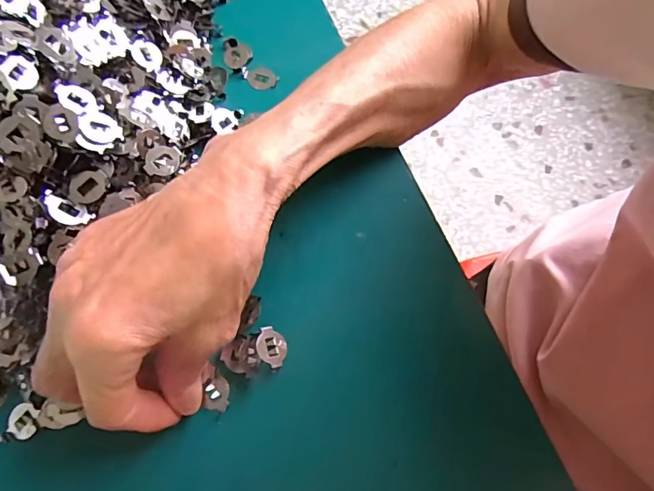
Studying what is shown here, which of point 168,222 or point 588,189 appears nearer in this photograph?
point 168,222

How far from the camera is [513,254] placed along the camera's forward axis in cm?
39.9

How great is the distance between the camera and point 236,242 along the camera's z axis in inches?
6.79

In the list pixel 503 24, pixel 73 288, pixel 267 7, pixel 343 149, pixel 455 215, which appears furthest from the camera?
pixel 455 215

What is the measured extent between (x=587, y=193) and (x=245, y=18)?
3.327ft

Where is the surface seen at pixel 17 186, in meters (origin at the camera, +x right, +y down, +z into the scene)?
(-0.154, -0.029, 0.227)

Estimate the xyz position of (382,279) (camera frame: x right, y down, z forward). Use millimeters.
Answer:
(32, 20, 259)

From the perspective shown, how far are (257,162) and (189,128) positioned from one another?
11.3 cm

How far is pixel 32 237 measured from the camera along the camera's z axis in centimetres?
22.7

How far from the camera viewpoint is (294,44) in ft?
0.992

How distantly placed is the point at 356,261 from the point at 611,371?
184 mm

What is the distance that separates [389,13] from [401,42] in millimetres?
1111

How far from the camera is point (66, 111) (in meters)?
0.230

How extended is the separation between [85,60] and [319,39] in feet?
0.466

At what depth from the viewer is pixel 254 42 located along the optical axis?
0.302 m

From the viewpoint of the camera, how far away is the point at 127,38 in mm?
268

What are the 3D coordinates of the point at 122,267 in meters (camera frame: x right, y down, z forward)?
(-0.075, 0.008, 0.168)

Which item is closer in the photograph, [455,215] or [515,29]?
[515,29]

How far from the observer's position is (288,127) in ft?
0.641

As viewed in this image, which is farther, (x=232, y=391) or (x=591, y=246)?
(x=591, y=246)

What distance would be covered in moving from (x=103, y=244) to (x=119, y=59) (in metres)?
0.138

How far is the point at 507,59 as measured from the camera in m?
0.272

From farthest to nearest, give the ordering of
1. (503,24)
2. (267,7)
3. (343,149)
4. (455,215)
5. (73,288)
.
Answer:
(455,215), (267,7), (503,24), (343,149), (73,288)
